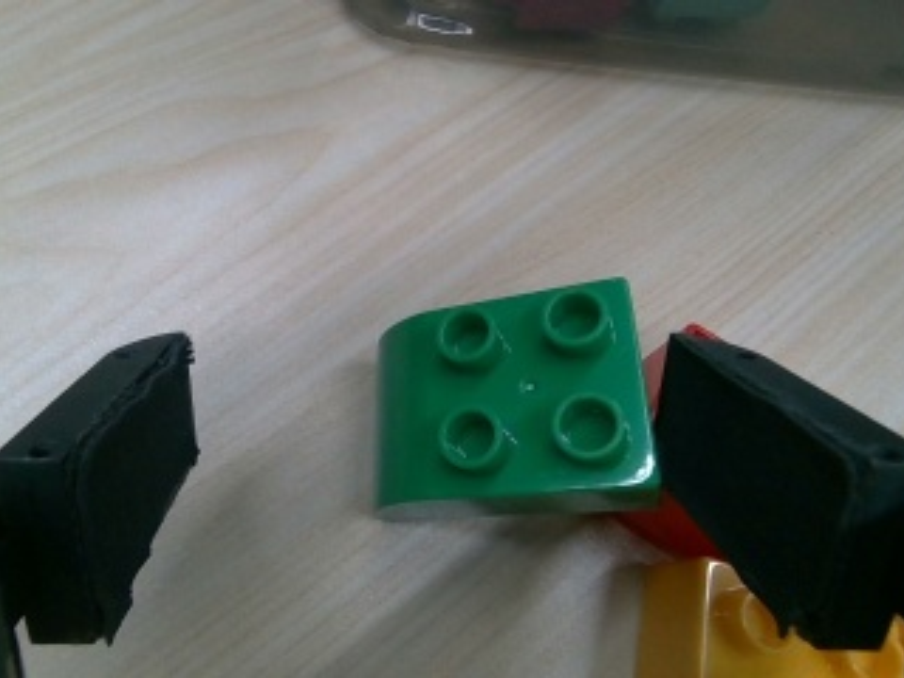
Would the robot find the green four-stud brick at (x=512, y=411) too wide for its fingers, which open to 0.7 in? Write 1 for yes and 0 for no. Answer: 1
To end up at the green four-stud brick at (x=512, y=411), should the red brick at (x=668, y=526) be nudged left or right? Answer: left
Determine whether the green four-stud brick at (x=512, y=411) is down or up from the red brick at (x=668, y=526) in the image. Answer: up
